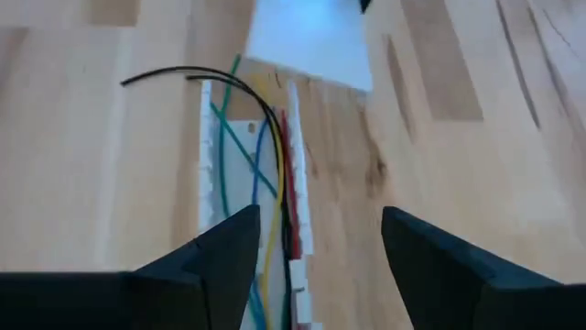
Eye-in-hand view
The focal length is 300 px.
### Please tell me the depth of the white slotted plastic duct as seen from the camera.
~20.5 centimetres

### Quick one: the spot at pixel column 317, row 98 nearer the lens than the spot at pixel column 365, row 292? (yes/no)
No

